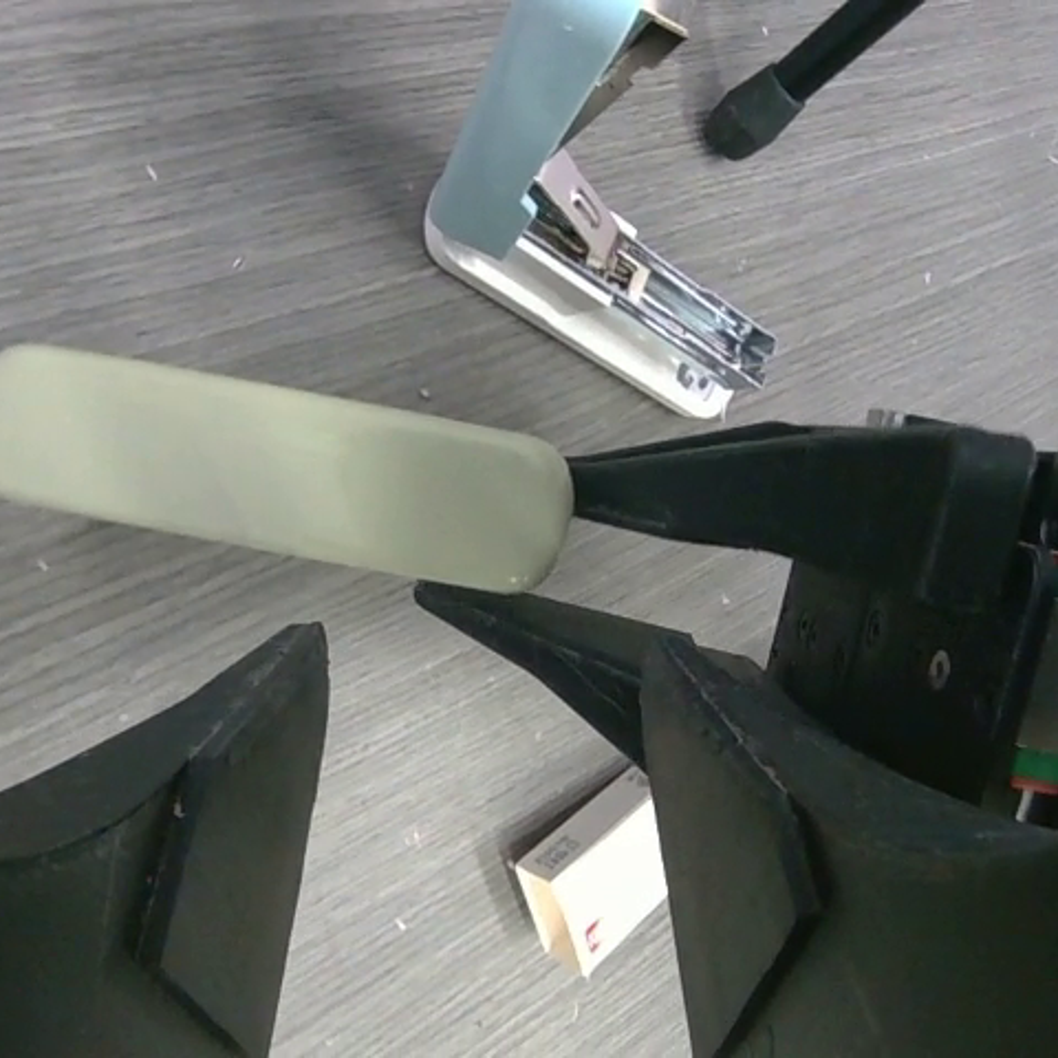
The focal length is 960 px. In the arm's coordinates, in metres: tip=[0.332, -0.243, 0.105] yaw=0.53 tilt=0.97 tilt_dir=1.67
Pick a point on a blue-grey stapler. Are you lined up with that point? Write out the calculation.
Blue-grey stapler: pixel (556, 199)
Spot straight below the gripper: (477, 648)
Gap right in the image ≈ 0.042 m
Gap up in the image ≈ 0.088 m
Image right, in the arm's axes = (cos(yaw), sin(yaw)) = (cos(0.53), sin(0.53)) = (0.863, 0.506)
Image up, in the arm's axes = (-sin(yaw), cos(yaw)) = (-0.506, 0.863)
Move = gap right × image right + gap up × image up = 0.042 × (0.863, 0.506) + 0.088 × (-0.506, 0.863) = (-0.008, 0.097) m
New position = tip + move = (0.332, -0.243) + (-0.008, 0.097) = (0.324, -0.146) m
Distance to move = √((-0.008)² + 0.097²) = 0.097 m
Lined up (within 0.02 m)? 0.097 ≥ 0.02, so no
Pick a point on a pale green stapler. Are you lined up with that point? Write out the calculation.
Pale green stapler: pixel (270, 468)
Spot straight below the gripper: (477, 648)
Gap right in the image ≈ -0.025 m
Gap up in the image ≈ 0.029 m
Image right, in the arm's axes = (cos(yaw), sin(yaw)) = (cos(0.53), sin(0.53)) = (0.863, 0.506)
Image up, in the arm's axes = (-sin(yaw), cos(yaw)) = (-0.506, 0.863)
Move = gap right × image right + gap up × image up = -0.025 × (0.863, 0.506) + 0.029 × (-0.506, 0.863) = (-0.036, 0.012) m
New position = tip + move = (0.332, -0.243) + (-0.036, 0.012) = (0.296, -0.231) m
Distance to move = √((-0.036)² + 0.012²) = 0.038 m
Lined up (within 0.02 m)? 0.038 ≥ 0.02, so no
